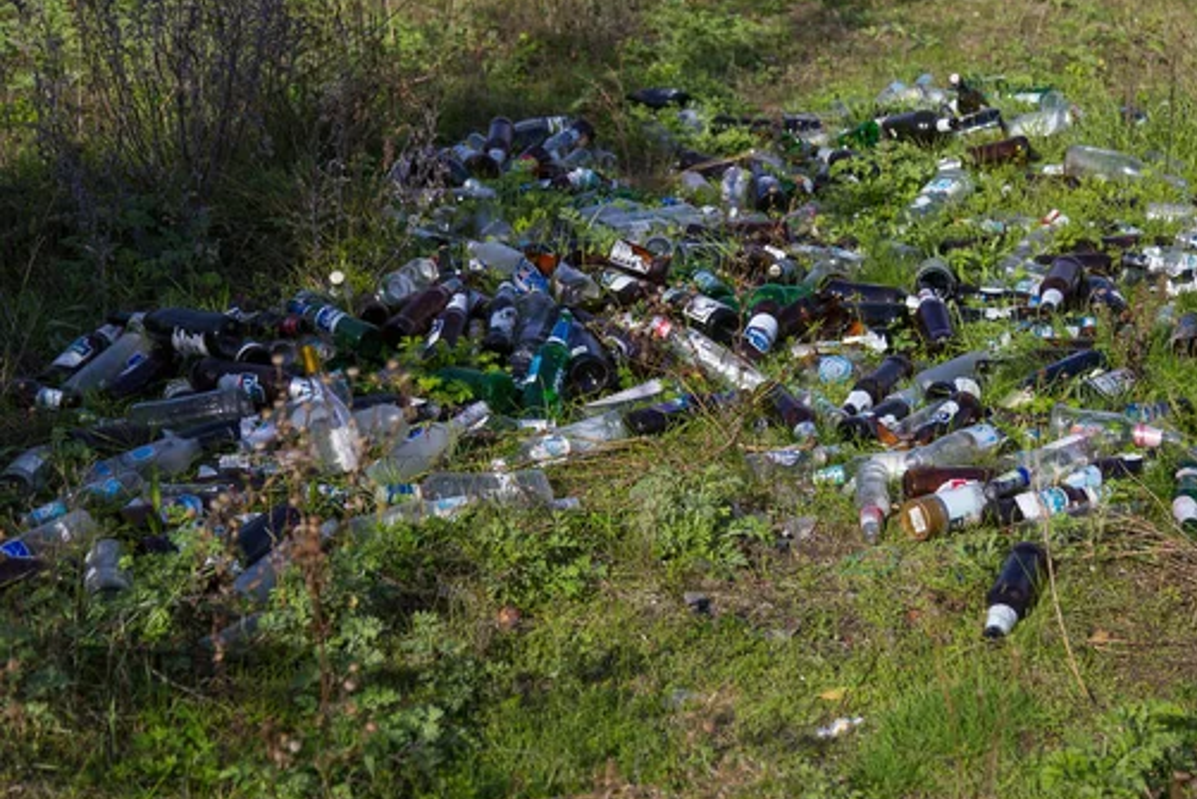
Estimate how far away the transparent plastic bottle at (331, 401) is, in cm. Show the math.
Edges: (304, 344), (355, 472)
Physical size ≈ 39.9 cm
Size in pixels = √((355 - 304)² + (472 - 344)²) = 138 px
Focal length ≈ 1610 px
Distance = focal length · physical size / size in pixels = 1610 · 39.9 / 138 = 465.5 cm
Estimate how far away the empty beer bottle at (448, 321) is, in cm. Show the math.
Edges: (464, 289), (432, 354)
Physical size ≈ 24.8 cm
Size in pixels = √((464 - 432)² + (354 - 289)²) = 72 px
Distance = focal length · physical size / size in pixels = 1610 · 24.8 / 72 = 554.6 cm
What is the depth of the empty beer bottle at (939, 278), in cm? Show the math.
Edges: (914, 281), (958, 281)
Physical size ≈ 16.5 cm
Size in pixels = 958 - 914 = 44 px
Distance = focal length · physical size / size in pixels = 1610 · 16.5 / 44 = 603.8 cm
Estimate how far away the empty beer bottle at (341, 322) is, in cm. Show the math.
Edges: (288, 303), (384, 352)
Physical size ≈ 37.0 cm
Size in pixels = √((384 - 288)² + (352 - 303)²) = 108 px
Distance = focal length · physical size / size in pixels = 1610 · 37.0 / 108 = 551.6 cm
